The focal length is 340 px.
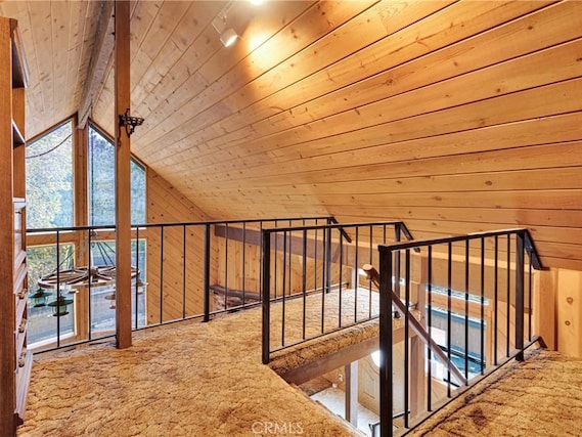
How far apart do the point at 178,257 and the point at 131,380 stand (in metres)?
4.82

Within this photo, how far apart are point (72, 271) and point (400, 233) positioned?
9.74ft

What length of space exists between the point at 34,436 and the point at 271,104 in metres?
2.45

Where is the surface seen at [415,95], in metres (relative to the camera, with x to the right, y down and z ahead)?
(0.71, -0.70, 1.99)

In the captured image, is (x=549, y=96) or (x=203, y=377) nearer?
(x=549, y=96)

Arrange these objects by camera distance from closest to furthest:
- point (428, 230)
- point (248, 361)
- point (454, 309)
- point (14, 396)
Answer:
point (14, 396), point (248, 361), point (428, 230), point (454, 309)

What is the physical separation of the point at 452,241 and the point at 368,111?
99 cm

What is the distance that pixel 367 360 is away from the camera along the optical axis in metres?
5.55

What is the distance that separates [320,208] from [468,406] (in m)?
2.46

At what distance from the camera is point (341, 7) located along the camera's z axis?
1760 millimetres

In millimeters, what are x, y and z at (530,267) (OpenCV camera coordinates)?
(1794, 368, 2653)

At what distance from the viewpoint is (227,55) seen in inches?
98.1

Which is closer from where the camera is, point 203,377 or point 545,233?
point 203,377

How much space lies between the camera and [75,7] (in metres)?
2.21

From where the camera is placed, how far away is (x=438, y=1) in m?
1.52

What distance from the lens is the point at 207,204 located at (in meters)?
6.25

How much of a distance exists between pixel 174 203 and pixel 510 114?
576cm

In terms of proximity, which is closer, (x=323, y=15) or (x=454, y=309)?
(x=323, y=15)

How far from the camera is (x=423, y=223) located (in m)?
3.10

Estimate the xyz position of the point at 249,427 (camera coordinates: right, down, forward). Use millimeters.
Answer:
(-200, 988, 1622)

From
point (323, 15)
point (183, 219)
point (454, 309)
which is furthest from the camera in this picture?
point (183, 219)

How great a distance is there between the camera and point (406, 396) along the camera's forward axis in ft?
5.36

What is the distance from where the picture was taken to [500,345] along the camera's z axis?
3.55 meters
